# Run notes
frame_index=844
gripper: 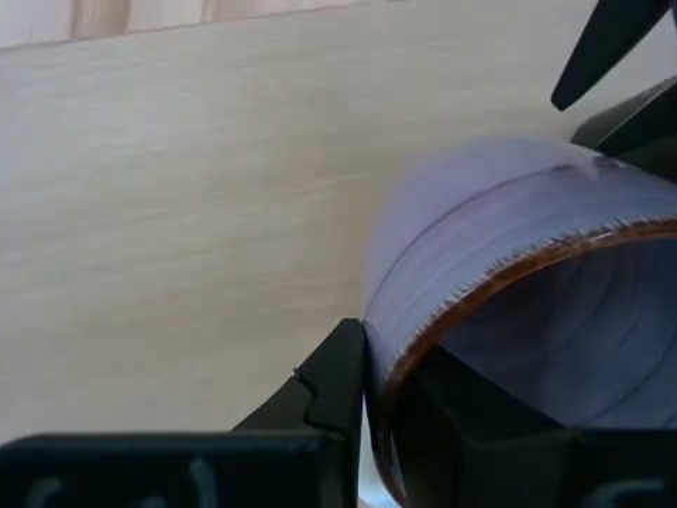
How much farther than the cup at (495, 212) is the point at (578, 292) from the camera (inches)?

1.5 inches

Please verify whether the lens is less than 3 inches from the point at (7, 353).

no

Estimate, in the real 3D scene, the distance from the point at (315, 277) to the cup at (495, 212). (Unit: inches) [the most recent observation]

4.1 inches

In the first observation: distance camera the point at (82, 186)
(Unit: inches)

6.4 inches

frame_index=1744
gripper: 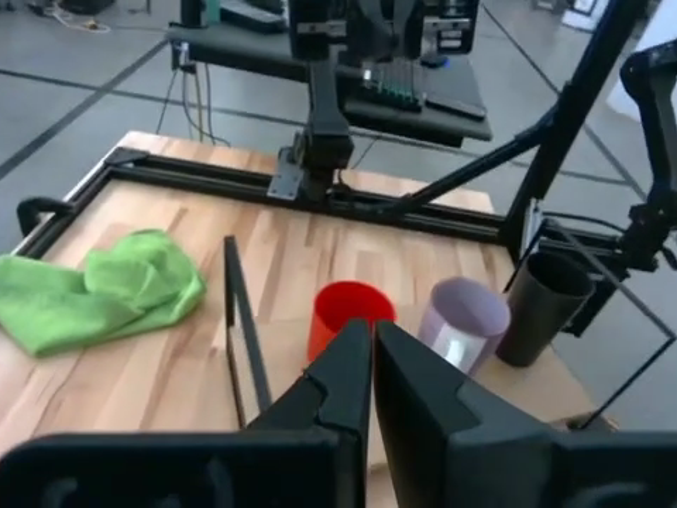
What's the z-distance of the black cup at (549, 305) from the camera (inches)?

19.7 inches

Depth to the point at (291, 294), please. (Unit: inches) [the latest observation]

26.3 inches

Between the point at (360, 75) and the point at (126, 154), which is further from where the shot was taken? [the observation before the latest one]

the point at (360, 75)

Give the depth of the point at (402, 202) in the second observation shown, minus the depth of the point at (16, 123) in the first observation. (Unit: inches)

26.8 inches

